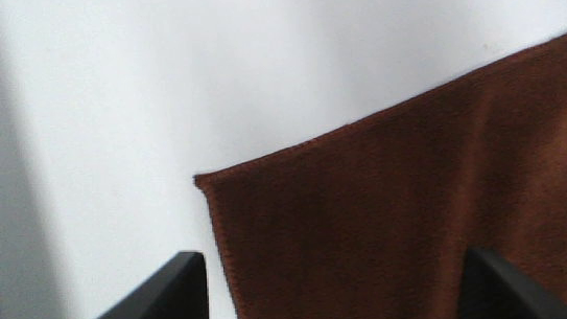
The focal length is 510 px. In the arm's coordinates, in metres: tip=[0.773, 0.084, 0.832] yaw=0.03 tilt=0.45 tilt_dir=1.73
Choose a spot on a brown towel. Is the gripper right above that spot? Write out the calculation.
Brown towel: at (533, 159)
Spot straight below the gripper: (341, 245)
Gap right in the image: about 0.082 m
Gap up in the image: about 0.039 m
Image right, in the arm's axes = (cos(yaw), sin(yaw)) = (cos(0.03), sin(0.03)) = (1.000, 0.030)
Image up, in the arm's axes = (-sin(yaw), cos(yaw)) = (-0.030, 1.000)
Move = gap right * image right + gap up * image up = 0.082 * (1.000, 0.030) + 0.039 * (-0.030, 1.000) = (0.081, 0.041) m
Goal = tip + move = (0.773, 0.084) + (0.081, 0.041) = (0.854, 0.125) m
Length of the move = sqrt(0.081^2 + 0.041^2) = 0.091 m
Lined up (within 0.02 m)? 0.091 >= 0.02, so no
